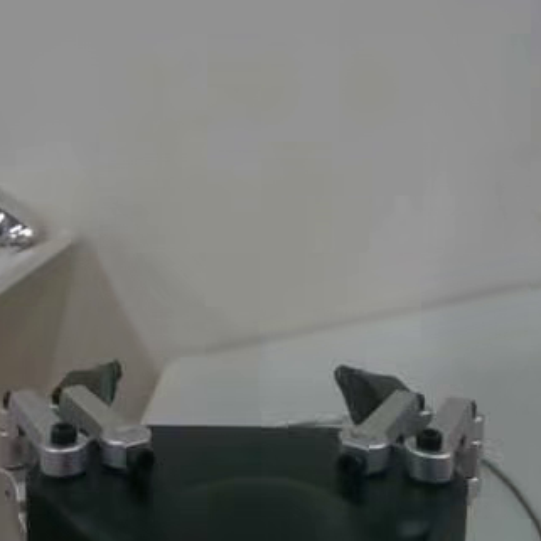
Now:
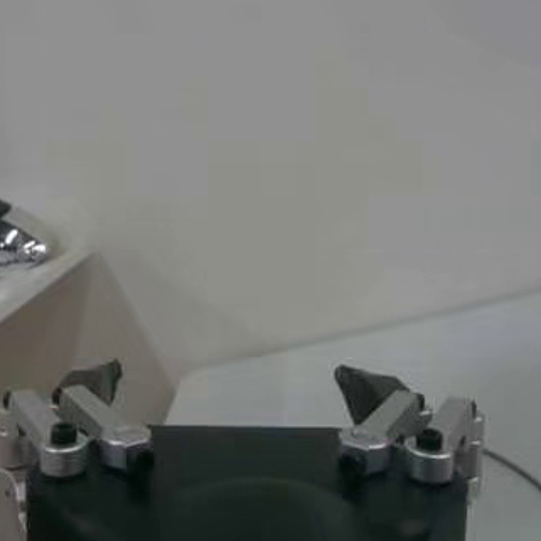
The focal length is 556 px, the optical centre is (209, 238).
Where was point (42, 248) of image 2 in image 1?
[29, 233]
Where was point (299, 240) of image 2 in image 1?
[284, 232]
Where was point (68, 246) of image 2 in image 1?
[54, 232]
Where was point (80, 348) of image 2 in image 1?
[63, 333]
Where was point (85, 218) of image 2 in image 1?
[72, 204]
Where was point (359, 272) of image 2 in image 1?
[343, 266]
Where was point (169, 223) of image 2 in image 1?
[156, 211]
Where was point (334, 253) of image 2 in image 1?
[318, 247]
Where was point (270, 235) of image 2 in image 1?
[256, 226]
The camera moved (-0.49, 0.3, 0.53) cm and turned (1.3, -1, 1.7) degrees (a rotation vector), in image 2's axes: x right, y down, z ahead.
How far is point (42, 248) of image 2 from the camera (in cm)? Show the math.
Match in image 1: (29, 233)
Lens distortion: small
Without the rotation = (29, 233) rotated by (-1.3, 1, -1.7) degrees = (40, 251)
Parallax in y = 251 - 248 = 3 px, too small to triangulate
Estimated depth ~ 67.7 cm
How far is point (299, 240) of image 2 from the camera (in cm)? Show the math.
Match in image 1: (284, 232)
Lens distortion: small
Without the rotation = (284, 232) rotated by (-1.3, 1, -1.7) degrees = (294, 242)
Parallax in x = 294 - 299 = -5 px, too small to triangulate
Estimated depth ~ 69.2 cm
